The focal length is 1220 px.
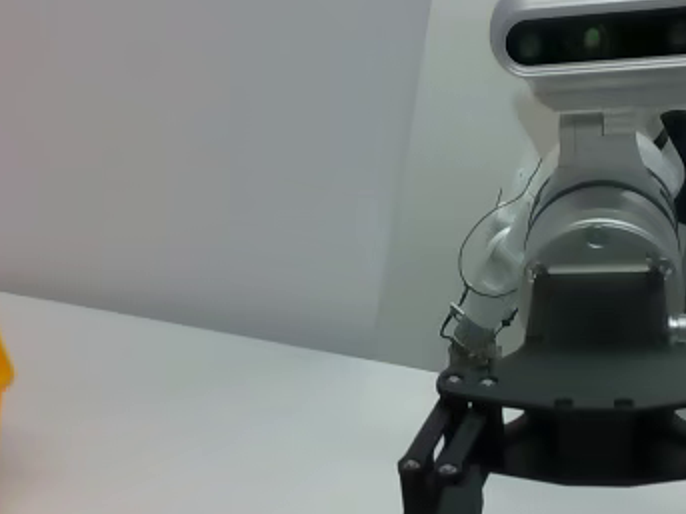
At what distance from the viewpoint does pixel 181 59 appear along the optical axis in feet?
2.721

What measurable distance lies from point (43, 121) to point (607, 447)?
569 millimetres

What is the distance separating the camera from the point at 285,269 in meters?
0.851

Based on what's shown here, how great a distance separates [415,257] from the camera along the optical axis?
2712mm

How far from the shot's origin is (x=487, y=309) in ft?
6.531

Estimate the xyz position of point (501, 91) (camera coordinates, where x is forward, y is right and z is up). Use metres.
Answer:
(2.610, 0.338, 0.356)

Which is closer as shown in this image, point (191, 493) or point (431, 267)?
point (191, 493)

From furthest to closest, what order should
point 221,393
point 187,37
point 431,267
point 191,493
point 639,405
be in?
point 431,267
point 187,37
point 221,393
point 191,493
point 639,405

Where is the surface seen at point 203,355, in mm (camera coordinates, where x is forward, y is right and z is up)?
(772, -89, -62)

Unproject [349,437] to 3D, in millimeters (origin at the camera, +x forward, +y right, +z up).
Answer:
(663, 3, -98)

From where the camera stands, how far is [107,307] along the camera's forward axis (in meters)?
0.872

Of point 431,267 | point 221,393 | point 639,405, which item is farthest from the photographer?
point 431,267

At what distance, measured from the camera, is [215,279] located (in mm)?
858

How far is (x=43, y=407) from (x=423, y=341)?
213.5cm

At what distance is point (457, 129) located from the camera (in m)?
2.640

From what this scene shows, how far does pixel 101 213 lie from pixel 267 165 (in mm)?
124

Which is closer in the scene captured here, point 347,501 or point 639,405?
point 639,405

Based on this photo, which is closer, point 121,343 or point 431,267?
point 121,343

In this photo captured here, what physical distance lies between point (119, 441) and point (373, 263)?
0.934ft

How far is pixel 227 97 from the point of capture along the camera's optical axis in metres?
0.831

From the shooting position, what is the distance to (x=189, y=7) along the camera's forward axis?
2.696ft

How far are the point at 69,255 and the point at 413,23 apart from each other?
0.291 metres

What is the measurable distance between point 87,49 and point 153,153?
83mm
